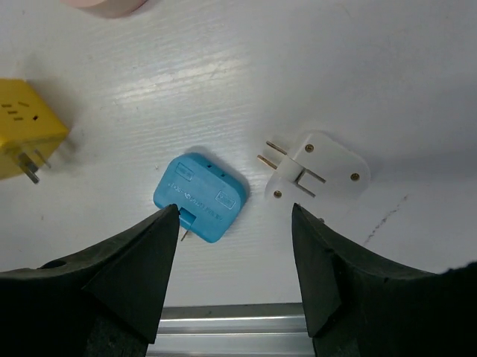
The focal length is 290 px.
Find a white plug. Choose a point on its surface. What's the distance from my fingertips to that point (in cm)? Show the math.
Where the fingertips would meet: at (233, 213), depth ≈ 14.9 cm
White plug: at (320, 176), depth ≈ 20.4 cm
Forward = object depth - fingertip depth = 20.4 - 14.9 = 5.5 cm
Right of the fingertips ≈ 5.9 cm
Down from the fingertips ≈ -1.9 cm
Distance = √(forward² + right² + down²) = √(5.5² + 5.9² + (-1.9)²) = 8.3 cm
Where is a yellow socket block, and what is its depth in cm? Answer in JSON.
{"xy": [32, 132], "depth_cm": 22.1}
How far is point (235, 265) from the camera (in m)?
0.25
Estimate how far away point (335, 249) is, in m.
0.09
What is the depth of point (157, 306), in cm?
11.6
